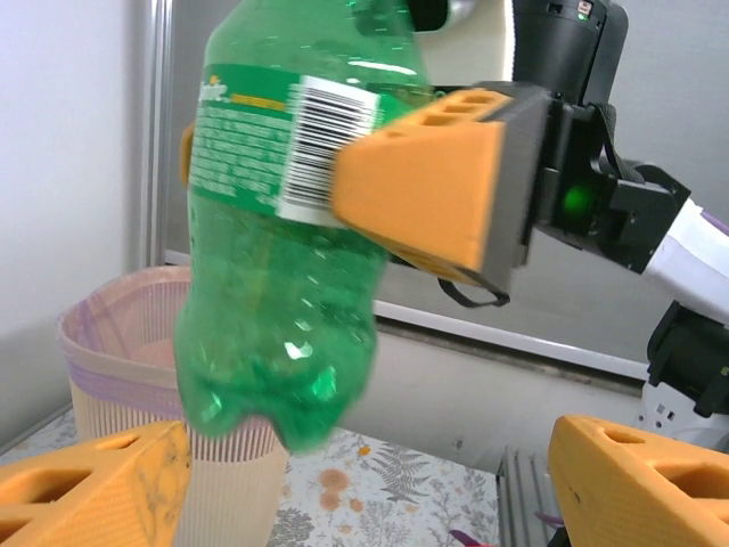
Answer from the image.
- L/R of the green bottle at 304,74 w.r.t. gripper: left
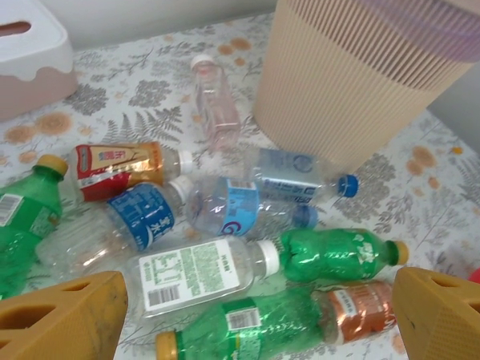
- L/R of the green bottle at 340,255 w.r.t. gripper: right
